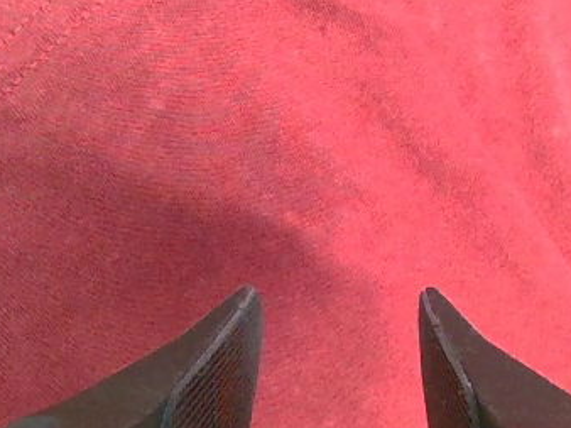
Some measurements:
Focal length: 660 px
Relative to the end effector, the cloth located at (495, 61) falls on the right.
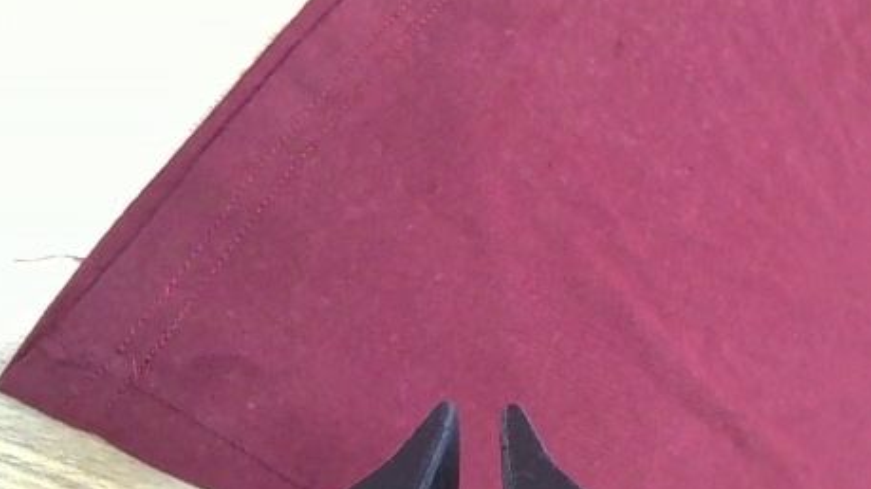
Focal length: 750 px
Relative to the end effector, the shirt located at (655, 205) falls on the right.
